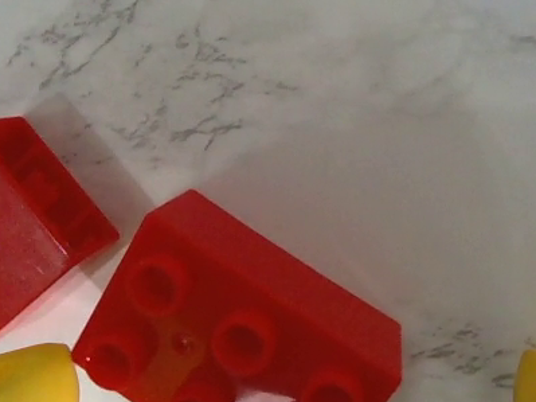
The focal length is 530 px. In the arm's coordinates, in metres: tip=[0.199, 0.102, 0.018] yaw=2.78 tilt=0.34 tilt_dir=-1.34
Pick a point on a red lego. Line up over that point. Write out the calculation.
Red lego: pixel (265, 367)
Spot straight below the gripper: (297, 375)
Offset right in the image ≈ -0.003 m
Offset up in the image ≈ 0.006 m
Image right, in the arm's axes = (cos(yaw), sin(yaw)) = (cos(2.78), sin(2.78)) = (-0.935, 0.354)
Image up, in the arm's axes = (-sin(yaw), cos(yaw)) = (-0.354, -0.935)
Move = offset right × image right + offset up × image up = -0.003 × (-0.935, 0.354) + 0.006 × (-0.354, -0.935) = (0.001, -0.007) m
Target = tip + move = (0.199, 0.102) + (0.001, -0.007) = (0.200, 0.095) m
Distance to move = √(0.001² + (-0.007)²) = 0.007 m
Lined up to begin with (within 0.02 m)? 0.007 < 0.02, so yes
